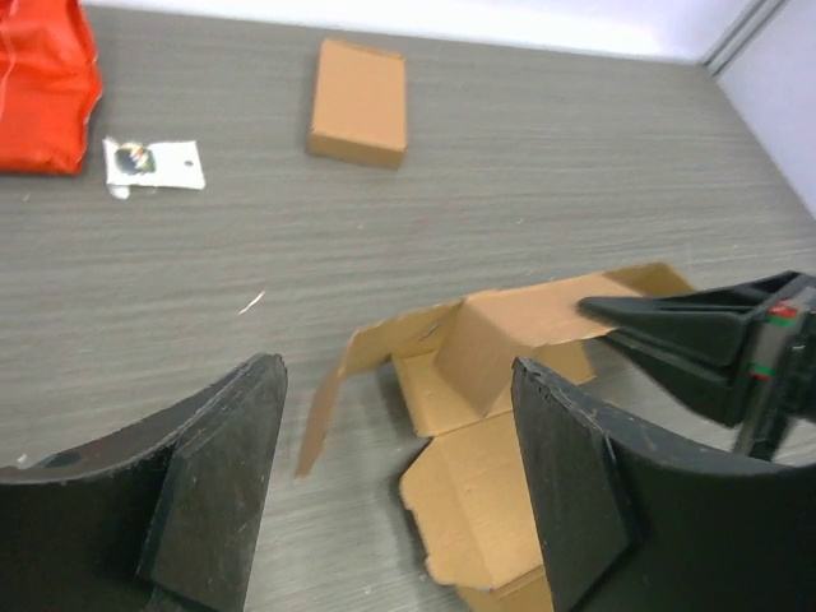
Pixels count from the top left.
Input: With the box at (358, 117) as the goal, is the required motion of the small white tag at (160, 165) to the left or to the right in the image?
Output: Right.
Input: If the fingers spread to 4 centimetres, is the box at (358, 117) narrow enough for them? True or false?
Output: False.
